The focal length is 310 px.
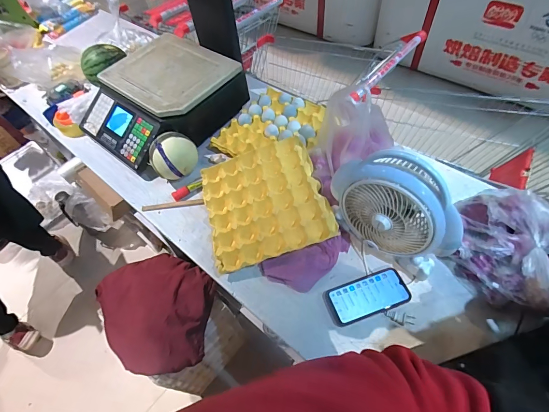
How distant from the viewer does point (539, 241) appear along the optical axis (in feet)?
1.978

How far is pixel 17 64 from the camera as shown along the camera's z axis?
38.95 inches

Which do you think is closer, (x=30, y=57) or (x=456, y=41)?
(x=30, y=57)

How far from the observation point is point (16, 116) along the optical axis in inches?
57.80

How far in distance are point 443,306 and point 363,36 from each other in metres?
2.069

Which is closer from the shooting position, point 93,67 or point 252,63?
point 93,67

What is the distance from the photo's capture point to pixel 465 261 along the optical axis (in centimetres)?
66.1

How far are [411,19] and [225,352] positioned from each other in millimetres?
2177

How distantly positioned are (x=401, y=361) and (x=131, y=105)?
88.5 cm

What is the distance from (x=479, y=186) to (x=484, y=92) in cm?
159.8

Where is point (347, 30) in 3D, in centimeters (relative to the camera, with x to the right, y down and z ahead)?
(50.2, -121.9, 220.2)

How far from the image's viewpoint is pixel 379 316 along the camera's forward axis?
0.641m

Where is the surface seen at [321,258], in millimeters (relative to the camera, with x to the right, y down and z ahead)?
(105, 119, 713)

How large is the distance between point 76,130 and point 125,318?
59.2 centimetres

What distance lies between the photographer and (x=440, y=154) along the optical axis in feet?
4.138

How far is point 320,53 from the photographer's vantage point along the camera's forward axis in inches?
91.43

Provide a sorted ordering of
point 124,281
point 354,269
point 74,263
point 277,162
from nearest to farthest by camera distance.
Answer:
1. point 354,269
2. point 277,162
3. point 124,281
4. point 74,263

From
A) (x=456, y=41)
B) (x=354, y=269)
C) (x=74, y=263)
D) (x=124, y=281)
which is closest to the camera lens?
(x=354, y=269)

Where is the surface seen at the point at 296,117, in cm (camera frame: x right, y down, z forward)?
(6.2, -26.1, 92.7)

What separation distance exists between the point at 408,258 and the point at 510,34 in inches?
70.54

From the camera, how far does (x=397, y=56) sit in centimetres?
99.5

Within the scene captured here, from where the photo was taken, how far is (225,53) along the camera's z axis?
952 millimetres
